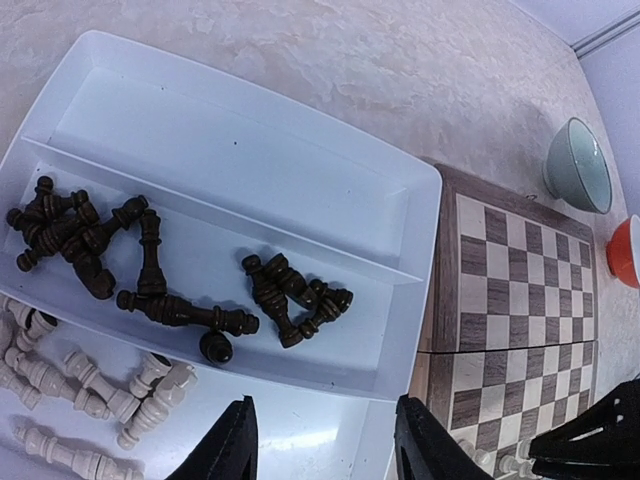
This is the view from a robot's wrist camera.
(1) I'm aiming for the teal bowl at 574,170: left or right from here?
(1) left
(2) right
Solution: (2)
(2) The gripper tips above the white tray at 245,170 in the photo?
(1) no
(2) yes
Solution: (1)
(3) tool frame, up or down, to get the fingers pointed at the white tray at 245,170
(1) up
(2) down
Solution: (1)
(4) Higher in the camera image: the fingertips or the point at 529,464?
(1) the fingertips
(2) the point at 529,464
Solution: (1)
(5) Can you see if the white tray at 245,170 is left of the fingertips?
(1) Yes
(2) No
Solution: (1)
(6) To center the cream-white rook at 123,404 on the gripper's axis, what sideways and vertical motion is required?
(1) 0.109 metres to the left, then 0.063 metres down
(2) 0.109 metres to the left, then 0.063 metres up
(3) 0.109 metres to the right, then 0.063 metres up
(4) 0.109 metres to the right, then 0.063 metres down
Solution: (1)
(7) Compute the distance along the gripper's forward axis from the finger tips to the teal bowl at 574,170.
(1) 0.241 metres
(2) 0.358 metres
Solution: (1)
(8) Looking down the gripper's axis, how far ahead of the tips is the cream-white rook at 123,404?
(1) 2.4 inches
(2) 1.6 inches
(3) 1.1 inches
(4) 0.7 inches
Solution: (2)
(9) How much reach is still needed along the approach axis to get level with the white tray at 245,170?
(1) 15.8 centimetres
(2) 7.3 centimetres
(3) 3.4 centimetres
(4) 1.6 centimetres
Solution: (1)
